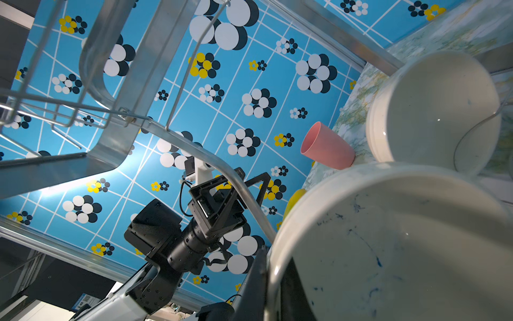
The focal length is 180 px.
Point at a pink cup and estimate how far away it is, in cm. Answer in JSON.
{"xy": [325, 147], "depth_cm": 38.4}
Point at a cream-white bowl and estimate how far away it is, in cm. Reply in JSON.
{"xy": [439, 95], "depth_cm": 17.3}
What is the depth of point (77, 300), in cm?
71.5
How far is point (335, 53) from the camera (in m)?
0.632
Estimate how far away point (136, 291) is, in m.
0.303
